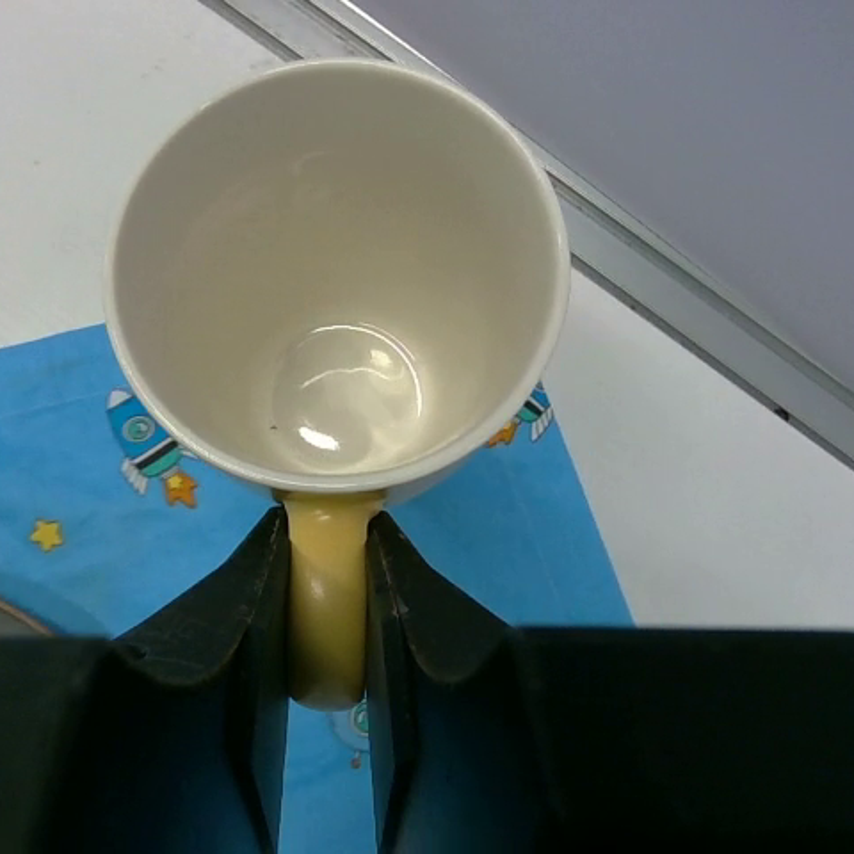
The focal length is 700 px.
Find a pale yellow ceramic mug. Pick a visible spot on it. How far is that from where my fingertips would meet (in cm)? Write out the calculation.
Where the fingertips would meet: at (326, 522), depth ≈ 14.9 cm
Pale yellow ceramic mug: at (338, 276), depth ≈ 16.1 cm
Forward = object depth - fingertip depth = 16.1 - 14.9 = 1.2 cm
Right of the fingertips ≈ 0.3 cm
Down from the fingertips ≈ -5.5 cm
Straight-line distance = √(forward² + right² + down²) = √(1.2² + 0.3² + (-5.5)²) = 5.6 cm
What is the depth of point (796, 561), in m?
0.290
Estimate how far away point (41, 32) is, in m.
0.316
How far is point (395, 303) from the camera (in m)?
0.163
